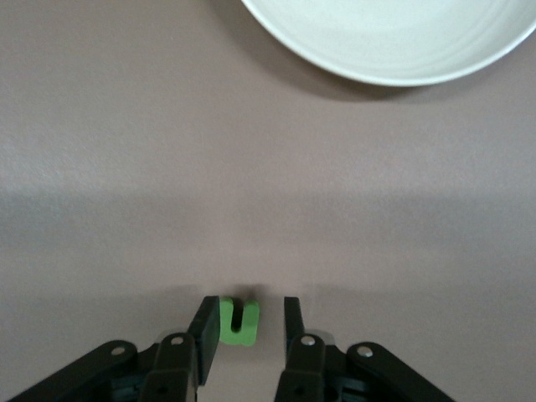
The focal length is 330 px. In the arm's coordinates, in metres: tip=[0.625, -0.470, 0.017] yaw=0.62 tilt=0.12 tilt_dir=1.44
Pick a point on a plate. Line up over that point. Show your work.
Plate: at (383, 42)
Where the gripper would land: (250, 321)
Offset right in the image ≈ 0.080 m
Offset up in the image ≈ 0.155 m
Image right, in the arm's axes = (cos(yaw), sin(yaw)) = (cos(0.62), sin(0.62)) = (0.814, 0.581)
Image up, in the arm's axes = (-sin(yaw), cos(yaw)) = (-0.581, 0.814)
Move = offset right × image right + offset up × image up = 0.080 × (0.814, 0.581) + 0.155 × (-0.581, 0.814) = (-0.025, 0.173) m
New position = tip + move = (0.625, -0.470) + (-0.025, 0.173) = (0.600, -0.297) m
Length of the move = √((-0.025)² + 0.173²) = 0.175 m
Already lined up (within 0.02 m)? 0.175 ≥ 0.02, so no
